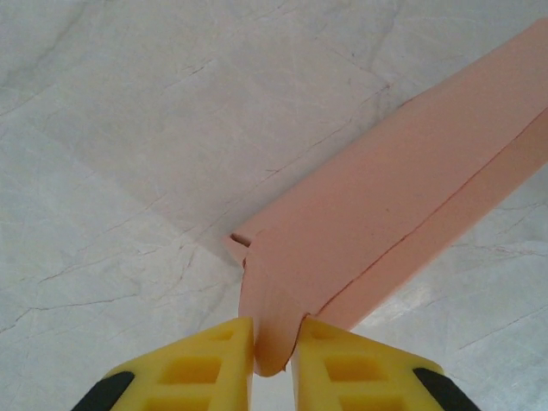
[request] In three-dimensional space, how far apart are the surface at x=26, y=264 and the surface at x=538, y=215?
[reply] 34.0 cm
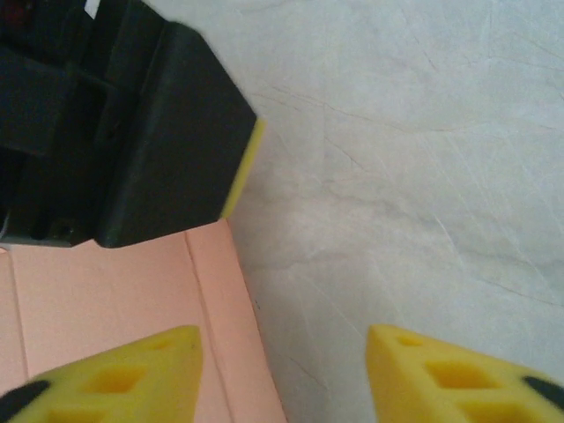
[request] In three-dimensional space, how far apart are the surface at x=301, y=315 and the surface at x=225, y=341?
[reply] 3.7 cm
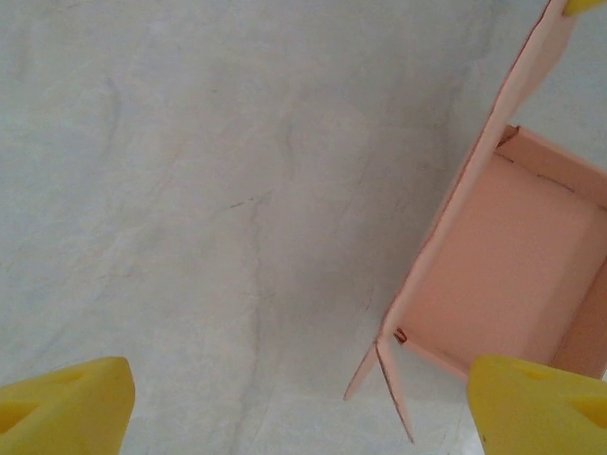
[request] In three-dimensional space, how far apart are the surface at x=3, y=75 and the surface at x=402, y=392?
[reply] 37.5 cm
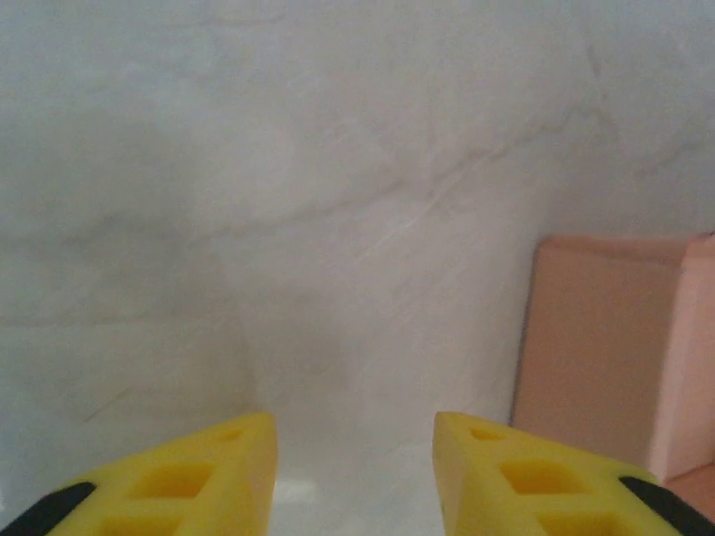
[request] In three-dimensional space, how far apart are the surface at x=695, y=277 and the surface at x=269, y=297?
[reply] 9.2 cm
